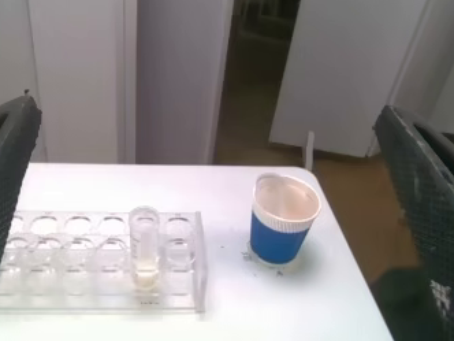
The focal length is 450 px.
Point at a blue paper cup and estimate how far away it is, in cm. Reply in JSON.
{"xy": [285, 196], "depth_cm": 51.6}
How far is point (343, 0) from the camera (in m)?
1.478
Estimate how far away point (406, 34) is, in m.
1.479
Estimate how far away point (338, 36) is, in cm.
155.0
